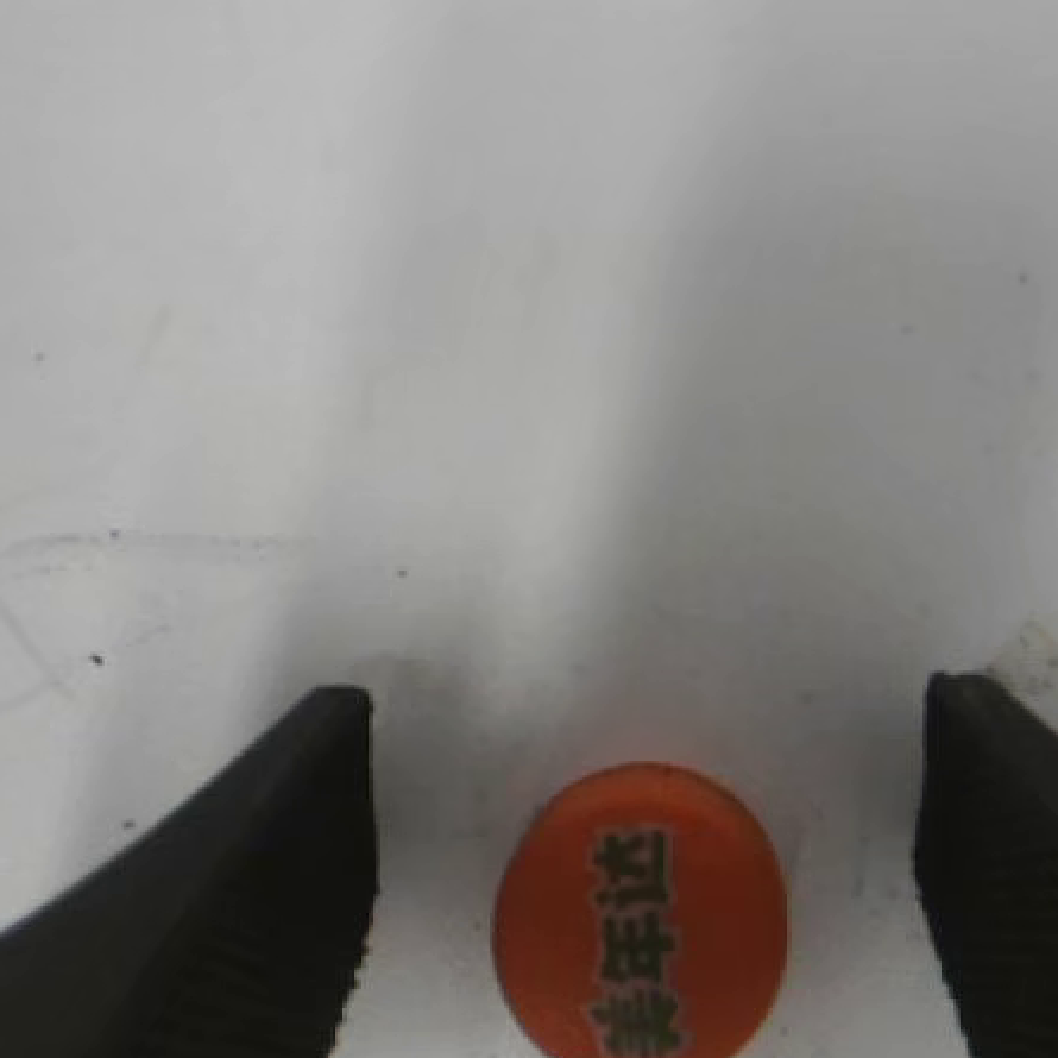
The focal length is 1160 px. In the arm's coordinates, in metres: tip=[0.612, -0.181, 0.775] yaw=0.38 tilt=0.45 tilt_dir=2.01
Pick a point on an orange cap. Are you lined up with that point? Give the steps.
Orange cap: at (640, 956)
Where the gripper would land: (652, 771)
Error right in the image ≈ -0.002 m
Error up in the image ≈ -0.015 m
Image right, in the arm's axes = (cos(yaw), sin(yaw)) = (cos(0.38), sin(0.38)) = (0.929, 0.371)
Image up, in the arm's axes = (-sin(yaw), cos(yaw)) = (-0.371, 0.929)
Move = error right × image right + error up × image up = -0.002 × (0.929, 0.371) + (-0.015) × (-0.371, 0.929) = (0.004, -0.015) m
Target = tip + move = (0.612, -0.181) + (0.004, -0.015) = (0.616, -0.196) m
Length of the move = √(0.004² + (-0.015)²) = 0.016 m
Lined up (within 0.02 m)? 0.016 < 0.02, so yes
